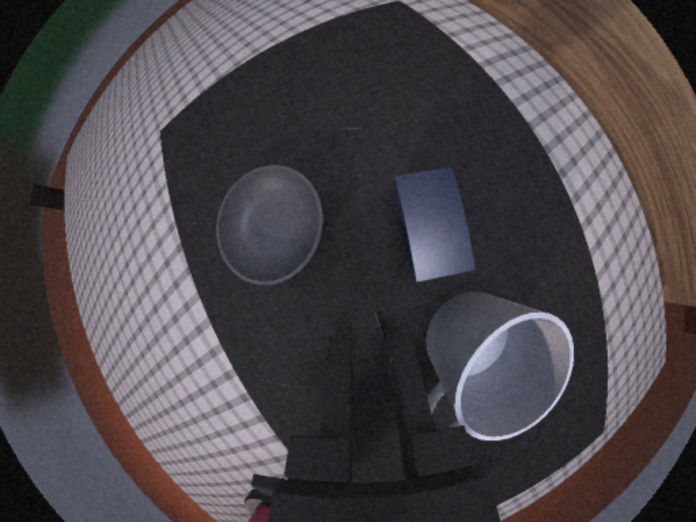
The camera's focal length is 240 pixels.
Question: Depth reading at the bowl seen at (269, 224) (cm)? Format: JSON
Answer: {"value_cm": 19.8}

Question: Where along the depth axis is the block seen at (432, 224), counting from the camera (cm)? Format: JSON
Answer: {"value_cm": 13.8}

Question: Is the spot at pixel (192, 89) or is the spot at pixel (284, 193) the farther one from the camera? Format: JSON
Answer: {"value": "spot at pixel (192, 89)"}

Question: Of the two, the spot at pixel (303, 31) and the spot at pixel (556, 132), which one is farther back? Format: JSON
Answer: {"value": "spot at pixel (303, 31)"}

